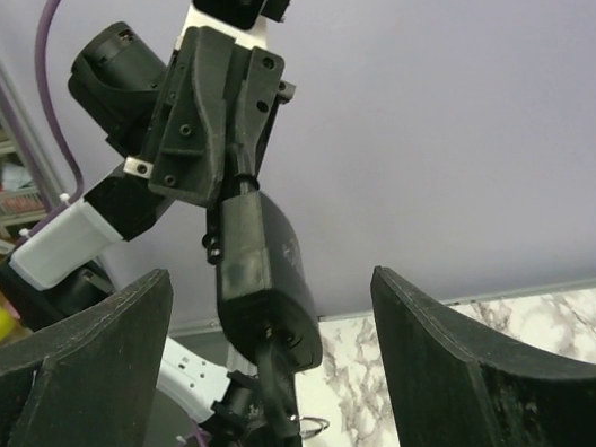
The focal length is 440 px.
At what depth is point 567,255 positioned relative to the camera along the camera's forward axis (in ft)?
2.76

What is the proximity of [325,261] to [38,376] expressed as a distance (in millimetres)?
765

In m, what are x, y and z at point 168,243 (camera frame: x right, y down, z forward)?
(-0.235, 0.036, 0.802)

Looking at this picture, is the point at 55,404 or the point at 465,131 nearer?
the point at 55,404

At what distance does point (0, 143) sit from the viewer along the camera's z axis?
207.9 cm

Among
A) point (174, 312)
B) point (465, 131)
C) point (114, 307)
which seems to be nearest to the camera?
point (114, 307)

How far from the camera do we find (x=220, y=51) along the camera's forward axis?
0.25 meters

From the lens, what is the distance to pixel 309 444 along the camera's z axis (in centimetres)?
65.7

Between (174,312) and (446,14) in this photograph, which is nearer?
(446,14)

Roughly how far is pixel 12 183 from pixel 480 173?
7.297 feet

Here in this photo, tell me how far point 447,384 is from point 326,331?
0.78 meters

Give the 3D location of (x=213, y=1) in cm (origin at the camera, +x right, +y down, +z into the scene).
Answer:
(-5.1, -13.5, 26.6)

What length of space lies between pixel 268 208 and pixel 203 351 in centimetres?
74.0

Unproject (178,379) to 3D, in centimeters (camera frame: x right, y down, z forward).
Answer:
(-15.0, 19.7, 55.7)

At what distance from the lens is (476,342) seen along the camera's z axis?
8.2 centimetres

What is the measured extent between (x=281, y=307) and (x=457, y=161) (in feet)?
2.15

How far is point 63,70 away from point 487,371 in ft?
2.33

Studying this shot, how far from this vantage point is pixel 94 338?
88 millimetres

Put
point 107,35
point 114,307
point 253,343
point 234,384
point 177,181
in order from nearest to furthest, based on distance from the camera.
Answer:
point 114,307
point 253,343
point 177,181
point 107,35
point 234,384

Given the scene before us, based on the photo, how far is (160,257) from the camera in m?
0.82

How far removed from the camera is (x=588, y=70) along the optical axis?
654 mm

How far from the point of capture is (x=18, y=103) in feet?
2.10

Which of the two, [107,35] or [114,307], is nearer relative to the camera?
[114,307]
